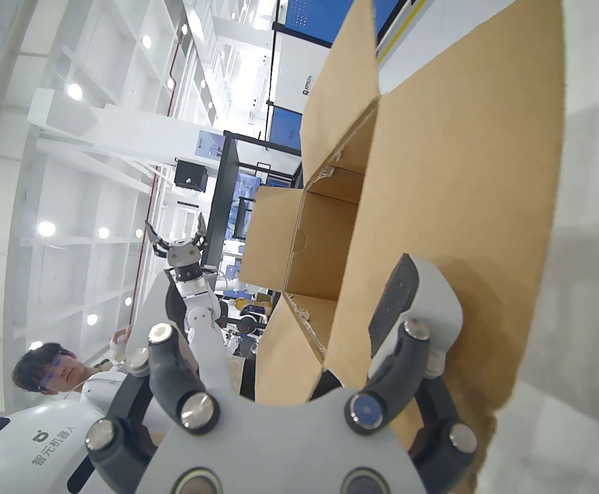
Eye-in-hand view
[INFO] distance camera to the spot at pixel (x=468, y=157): 0.119 meters
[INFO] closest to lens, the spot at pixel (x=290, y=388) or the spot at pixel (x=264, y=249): the spot at pixel (x=290, y=388)
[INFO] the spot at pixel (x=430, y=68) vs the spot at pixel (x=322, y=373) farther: the spot at pixel (x=322, y=373)
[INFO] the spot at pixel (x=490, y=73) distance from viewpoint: 0.109 meters
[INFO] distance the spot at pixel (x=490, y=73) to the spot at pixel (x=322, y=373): 0.237 meters
